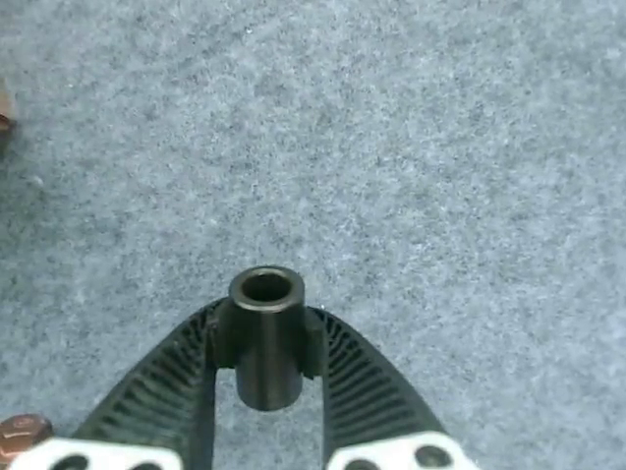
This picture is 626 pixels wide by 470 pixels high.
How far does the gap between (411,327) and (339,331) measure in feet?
0.116

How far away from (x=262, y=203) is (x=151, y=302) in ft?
0.160

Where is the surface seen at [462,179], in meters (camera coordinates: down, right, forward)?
(-0.018, 0.048, 0.140)

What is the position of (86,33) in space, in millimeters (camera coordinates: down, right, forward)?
(-70, -78, 156)

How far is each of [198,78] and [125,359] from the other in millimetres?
96

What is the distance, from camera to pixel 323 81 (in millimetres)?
147

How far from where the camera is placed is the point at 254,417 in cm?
14.1

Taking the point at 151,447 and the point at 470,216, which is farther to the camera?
the point at 470,216

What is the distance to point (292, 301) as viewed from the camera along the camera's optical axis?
0.106 meters

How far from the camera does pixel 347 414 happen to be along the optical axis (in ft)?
0.284

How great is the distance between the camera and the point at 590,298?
0.135m

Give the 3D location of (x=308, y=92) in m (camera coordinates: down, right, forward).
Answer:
(-0.047, -0.002, 0.147)

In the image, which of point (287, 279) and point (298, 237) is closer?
point (287, 279)

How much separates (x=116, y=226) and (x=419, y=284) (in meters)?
0.101

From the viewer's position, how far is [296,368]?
11.5 cm

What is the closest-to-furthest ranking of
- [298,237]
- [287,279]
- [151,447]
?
[151,447], [287,279], [298,237]

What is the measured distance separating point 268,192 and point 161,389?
0.073m

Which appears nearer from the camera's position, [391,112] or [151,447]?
[151,447]

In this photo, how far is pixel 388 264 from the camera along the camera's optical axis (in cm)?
14.1

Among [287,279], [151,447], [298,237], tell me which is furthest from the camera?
[298,237]

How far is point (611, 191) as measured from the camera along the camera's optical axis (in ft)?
0.447

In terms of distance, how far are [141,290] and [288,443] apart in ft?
0.224

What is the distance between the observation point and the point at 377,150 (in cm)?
14.4
